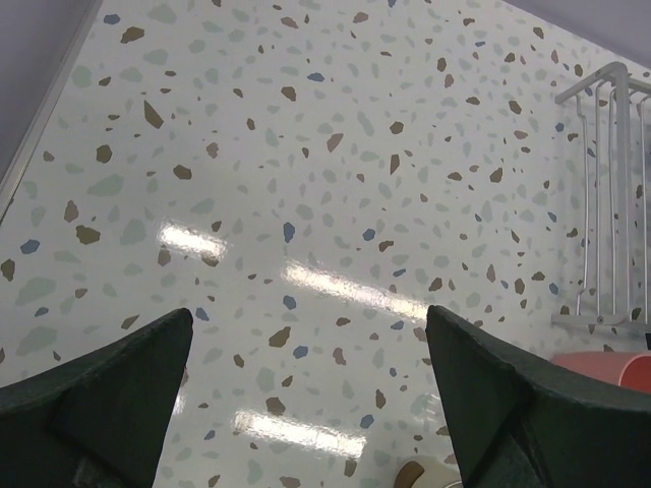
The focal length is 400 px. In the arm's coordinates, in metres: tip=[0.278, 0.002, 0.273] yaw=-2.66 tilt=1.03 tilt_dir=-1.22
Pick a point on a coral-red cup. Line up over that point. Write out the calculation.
Coral-red cup: pixel (600, 366)
Spot straight below the gripper: (263, 315)
Offset right in the image ~ 0.328 m
Offset up in the image ~ -0.051 m
Image right, in the arm's axes = (cos(yaw), sin(yaw)) = (cos(-2.66), sin(-2.66)) = (-0.886, -0.463)
Image up, in the arm's axes = (-sin(yaw), cos(yaw)) = (0.463, -0.886)
Move = offset right * image right + offset up * image up = 0.328 * (-0.886, -0.463) + (-0.051) * (0.463, -0.886) = (-0.314, -0.107) m
Goal = tip + move = (0.278, 0.002) + (-0.314, -0.107) = (-0.036, -0.105) m
Distance to move = sqrt((-0.314)**2 + (-0.107)**2) = 0.332 m
Lined up before the move (within 0.02 m)? 0.332 >= 0.02, so no
